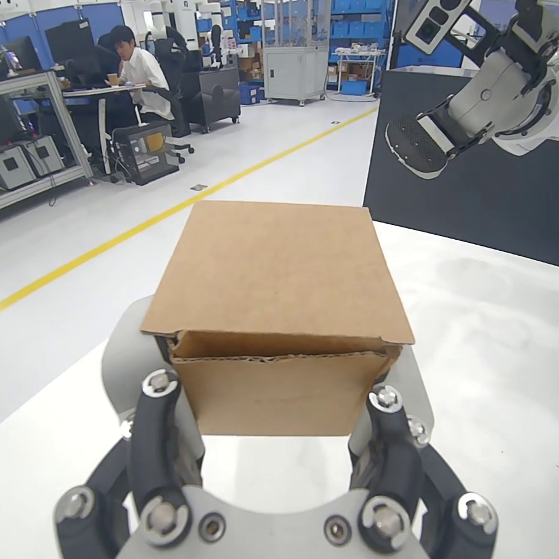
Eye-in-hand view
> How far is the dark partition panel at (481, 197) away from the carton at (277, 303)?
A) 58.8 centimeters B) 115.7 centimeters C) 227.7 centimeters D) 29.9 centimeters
B)
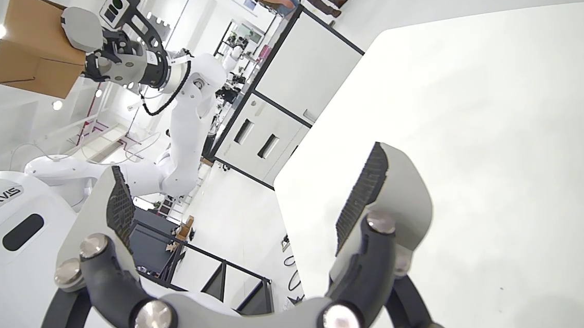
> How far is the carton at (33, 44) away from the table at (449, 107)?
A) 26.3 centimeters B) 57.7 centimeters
B)
